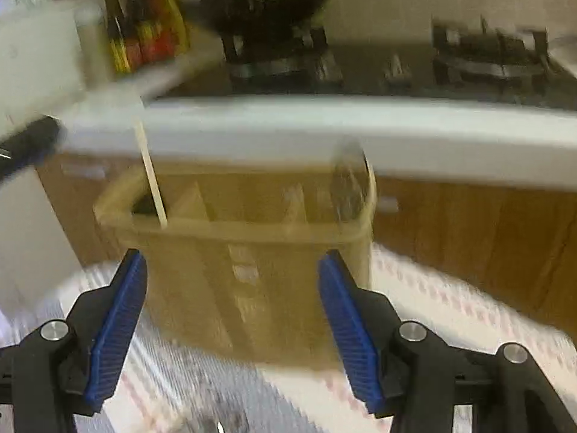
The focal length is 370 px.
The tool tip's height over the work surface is 17.3cm.
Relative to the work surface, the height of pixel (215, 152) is 7.0cm.
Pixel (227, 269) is 11.3cm above the work surface.
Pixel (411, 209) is 0.0cm above the work surface.
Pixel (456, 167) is 6.2cm above the work surface.
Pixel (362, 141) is 8.9cm above the work surface.
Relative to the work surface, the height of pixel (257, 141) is 8.7cm.
